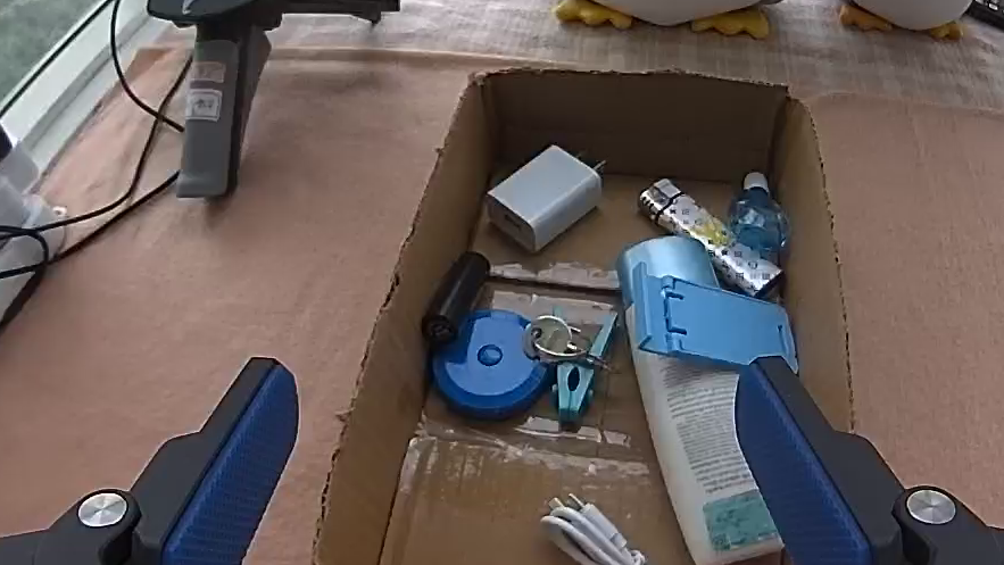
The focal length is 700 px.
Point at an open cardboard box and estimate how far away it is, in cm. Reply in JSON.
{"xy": [406, 288], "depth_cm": 27.6}
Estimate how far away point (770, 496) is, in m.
0.09
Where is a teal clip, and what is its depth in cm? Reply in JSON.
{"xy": [575, 396], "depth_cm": 27.7}
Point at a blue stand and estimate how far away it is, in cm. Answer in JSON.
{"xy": [707, 322], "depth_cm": 26.6}
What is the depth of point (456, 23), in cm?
50.9
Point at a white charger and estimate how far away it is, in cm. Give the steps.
Pixel: (542, 199)
Opposite edges: (500, 231), (588, 165)
Size in pixels = sqrt((588 - 500)**2 + (231 - 165)**2) = 110 px
Real size ~ 5.4 cm
Depth = focal length * real size / size in pixels = 700 * 5.4 / 110 = 34.4 cm
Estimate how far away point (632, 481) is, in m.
0.26
